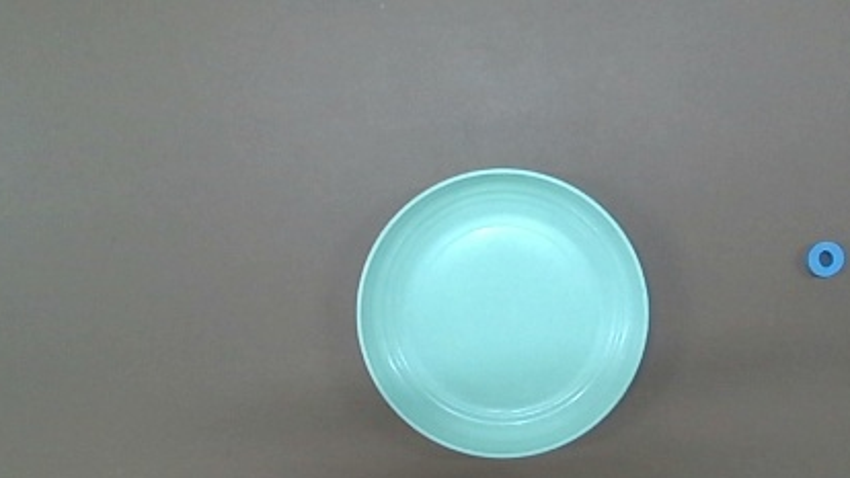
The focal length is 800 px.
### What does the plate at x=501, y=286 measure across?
Around 196 millimetres across.

